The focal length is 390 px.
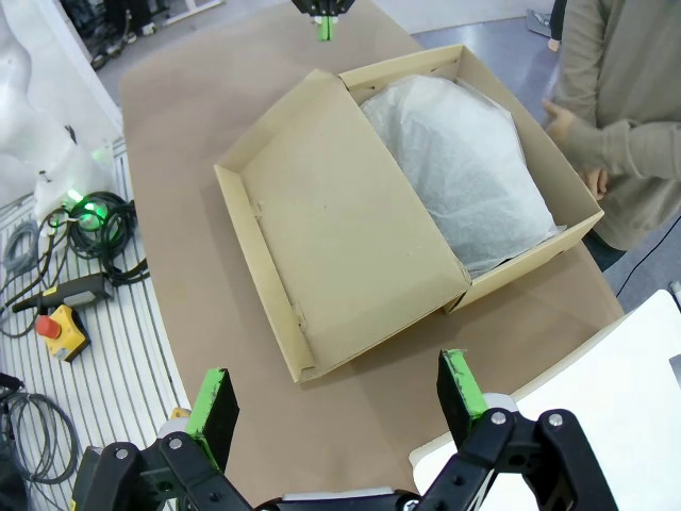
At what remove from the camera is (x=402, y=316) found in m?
0.400

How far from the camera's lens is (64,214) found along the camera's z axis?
0.651 metres

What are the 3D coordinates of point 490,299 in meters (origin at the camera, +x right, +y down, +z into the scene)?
(0.195, 0.048, 0.479)

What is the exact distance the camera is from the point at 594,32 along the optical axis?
44.8cm

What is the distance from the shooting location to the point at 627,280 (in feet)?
4.496

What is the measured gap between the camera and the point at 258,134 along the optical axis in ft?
1.705

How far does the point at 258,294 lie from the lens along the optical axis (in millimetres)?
500

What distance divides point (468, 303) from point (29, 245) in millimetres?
931

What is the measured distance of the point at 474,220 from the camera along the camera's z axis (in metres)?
0.453

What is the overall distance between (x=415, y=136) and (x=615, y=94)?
1.187 ft

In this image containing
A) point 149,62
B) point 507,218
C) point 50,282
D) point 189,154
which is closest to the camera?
point 507,218

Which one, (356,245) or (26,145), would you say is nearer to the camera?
(356,245)

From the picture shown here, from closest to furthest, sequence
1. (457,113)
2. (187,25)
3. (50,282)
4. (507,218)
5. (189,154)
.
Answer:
(507,218), (457,113), (189,154), (50,282), (187,25)

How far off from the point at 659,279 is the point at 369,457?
1.734m

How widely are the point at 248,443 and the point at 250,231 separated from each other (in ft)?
0.905

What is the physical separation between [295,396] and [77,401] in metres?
0.464

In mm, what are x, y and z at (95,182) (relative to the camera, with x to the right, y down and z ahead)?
(-522, -172, 692)

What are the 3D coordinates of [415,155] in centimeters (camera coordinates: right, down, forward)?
(9.7, -14.0, 48.4)

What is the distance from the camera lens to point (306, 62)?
67.0 cm

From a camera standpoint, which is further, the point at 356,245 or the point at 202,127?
the point at 202,127

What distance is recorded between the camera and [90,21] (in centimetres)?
242.7

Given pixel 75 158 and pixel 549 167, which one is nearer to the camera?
pixel 549 167

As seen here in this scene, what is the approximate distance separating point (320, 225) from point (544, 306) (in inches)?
12.50
